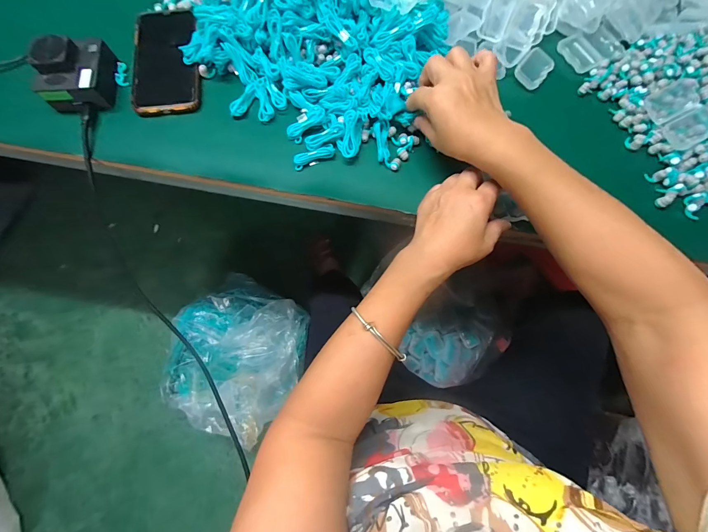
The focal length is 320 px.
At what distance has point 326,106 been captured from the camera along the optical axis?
1.255 ft

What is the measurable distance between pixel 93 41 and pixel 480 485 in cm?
62.2

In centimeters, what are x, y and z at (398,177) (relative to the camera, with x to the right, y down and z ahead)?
(5.4, -10.7, 38.5)

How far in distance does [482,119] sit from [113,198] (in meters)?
1.232

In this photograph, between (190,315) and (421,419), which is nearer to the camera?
(421,419)

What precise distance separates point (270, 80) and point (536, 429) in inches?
32.12

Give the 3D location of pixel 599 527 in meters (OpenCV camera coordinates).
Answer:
(0.160, 0.170, 0.206)

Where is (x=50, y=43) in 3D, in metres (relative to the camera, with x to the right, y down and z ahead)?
(-0.345, -0.252, 0.361)

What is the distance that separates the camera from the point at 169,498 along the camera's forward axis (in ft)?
3.116

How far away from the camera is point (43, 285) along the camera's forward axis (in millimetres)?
1048

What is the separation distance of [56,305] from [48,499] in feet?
1.896

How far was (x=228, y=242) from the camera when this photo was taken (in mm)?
1095

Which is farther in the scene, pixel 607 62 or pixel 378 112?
pixel 607 62

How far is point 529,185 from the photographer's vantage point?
0.935 feet

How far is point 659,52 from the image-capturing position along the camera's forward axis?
40.0 cm

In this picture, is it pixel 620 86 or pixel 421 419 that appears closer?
pixel 421 419

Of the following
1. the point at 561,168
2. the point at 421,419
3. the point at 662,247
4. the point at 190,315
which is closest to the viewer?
the point at 662,247

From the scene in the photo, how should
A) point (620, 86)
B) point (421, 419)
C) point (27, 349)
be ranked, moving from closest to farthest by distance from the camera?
point (421, 419)
point (620, 86)
point (27, 349)

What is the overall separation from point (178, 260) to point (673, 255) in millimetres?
1196

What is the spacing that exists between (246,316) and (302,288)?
9.66 inches

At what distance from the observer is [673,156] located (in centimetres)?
38.1

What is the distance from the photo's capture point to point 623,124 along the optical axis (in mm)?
399

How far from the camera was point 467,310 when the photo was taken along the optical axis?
713 mm
